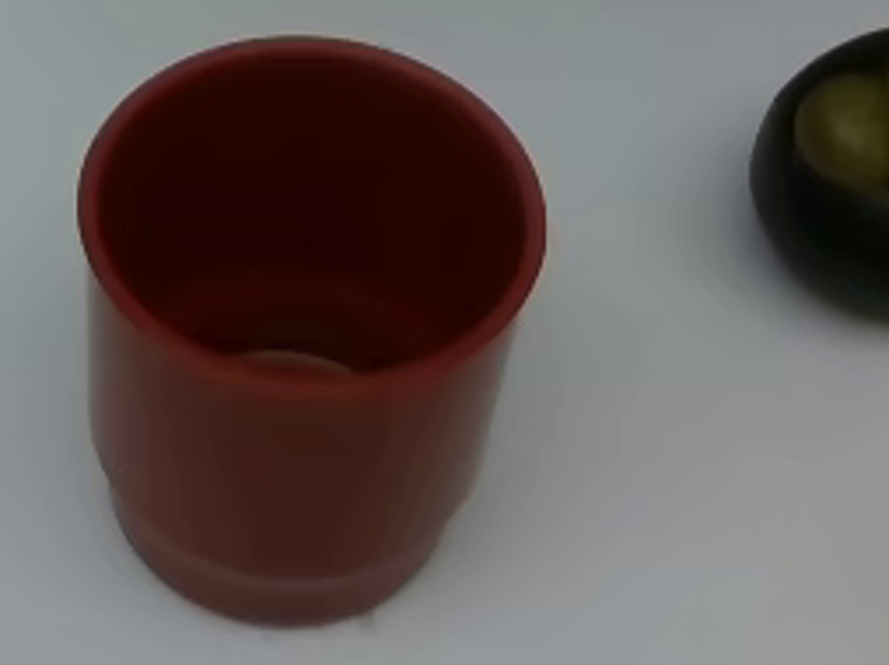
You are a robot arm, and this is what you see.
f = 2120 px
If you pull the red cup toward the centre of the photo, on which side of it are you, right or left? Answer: Right
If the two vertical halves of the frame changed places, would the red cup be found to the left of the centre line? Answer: No
